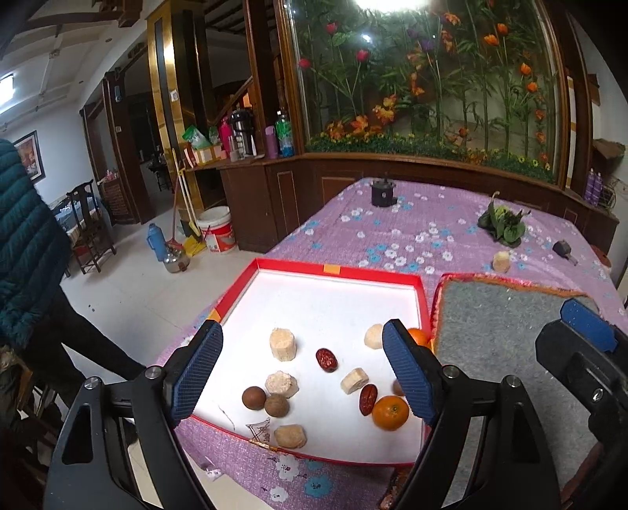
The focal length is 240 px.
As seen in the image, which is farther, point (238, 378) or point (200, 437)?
point (238, 378)

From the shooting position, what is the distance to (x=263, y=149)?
5.354ft

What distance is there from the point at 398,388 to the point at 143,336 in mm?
1653

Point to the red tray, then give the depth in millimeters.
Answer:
[337, 270], 360 millimeters

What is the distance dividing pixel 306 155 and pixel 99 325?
6.774 feet

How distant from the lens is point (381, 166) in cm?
132.7

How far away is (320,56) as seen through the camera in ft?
3.758

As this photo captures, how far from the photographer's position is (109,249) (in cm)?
251.6

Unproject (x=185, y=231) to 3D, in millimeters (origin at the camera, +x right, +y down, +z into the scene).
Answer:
(-1216, -264, 2318)

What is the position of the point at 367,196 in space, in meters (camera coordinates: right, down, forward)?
(0.193, -0.178, 0.682)

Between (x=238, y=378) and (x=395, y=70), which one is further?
(x=395, y=70)

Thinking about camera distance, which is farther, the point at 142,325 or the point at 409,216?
the point at 142,325

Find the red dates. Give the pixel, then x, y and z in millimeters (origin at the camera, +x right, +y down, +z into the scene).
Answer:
[326,359], at (26, 106, 234)

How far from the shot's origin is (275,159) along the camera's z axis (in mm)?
1515

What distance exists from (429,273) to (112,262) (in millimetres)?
3129

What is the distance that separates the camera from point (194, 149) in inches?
68.74

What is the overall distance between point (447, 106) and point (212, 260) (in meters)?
2.102

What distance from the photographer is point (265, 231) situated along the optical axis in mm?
1814

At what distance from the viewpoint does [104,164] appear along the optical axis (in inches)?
126.70
